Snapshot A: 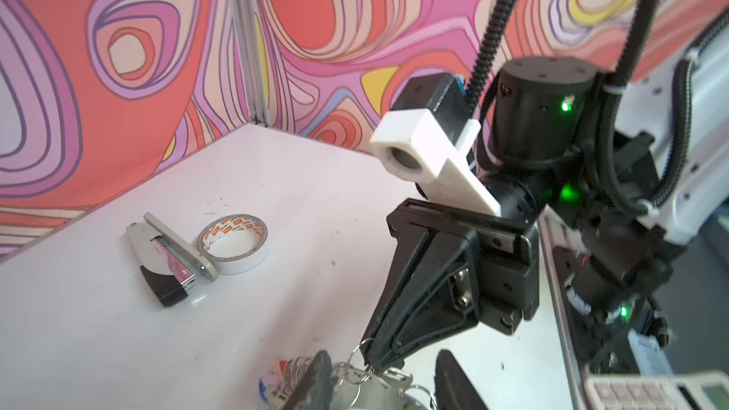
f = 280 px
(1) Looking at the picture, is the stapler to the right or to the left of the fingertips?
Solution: left
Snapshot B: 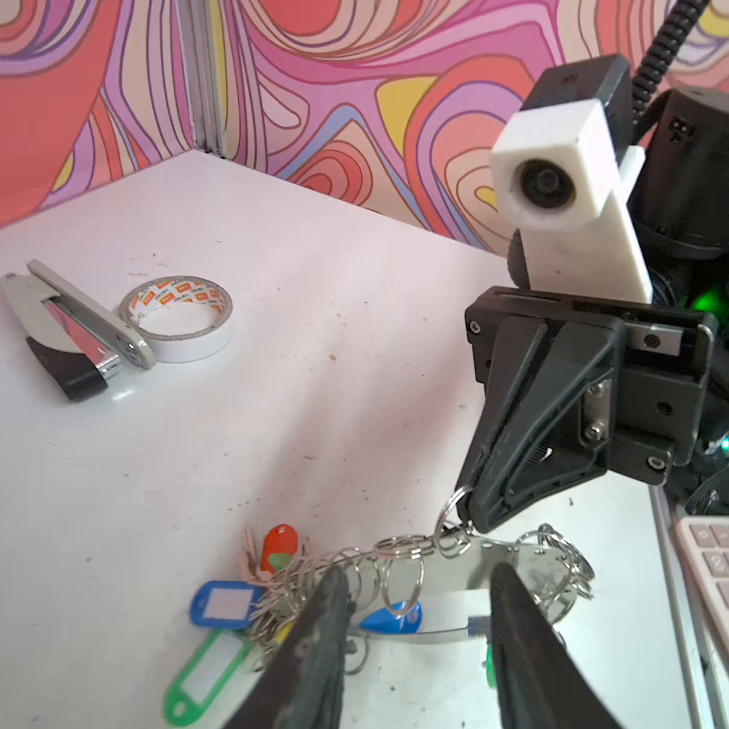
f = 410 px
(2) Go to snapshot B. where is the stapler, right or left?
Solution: left
